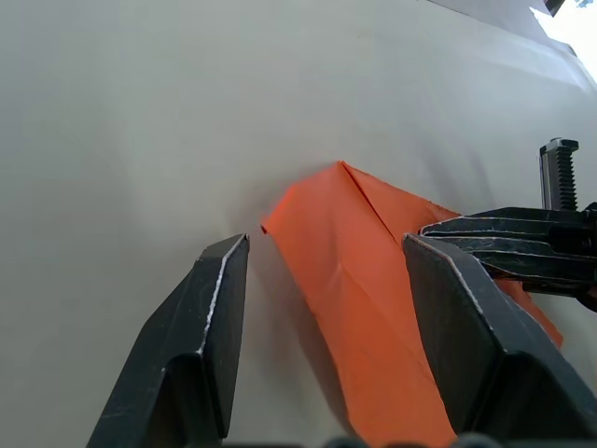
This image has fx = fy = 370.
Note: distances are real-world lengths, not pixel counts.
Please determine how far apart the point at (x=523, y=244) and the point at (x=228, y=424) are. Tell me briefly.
It's about 5.7 inches.
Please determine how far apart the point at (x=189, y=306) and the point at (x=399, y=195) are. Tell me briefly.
It's about 5.8 inches.
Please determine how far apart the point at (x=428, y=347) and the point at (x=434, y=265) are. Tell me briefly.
It's about 0.7 inches.
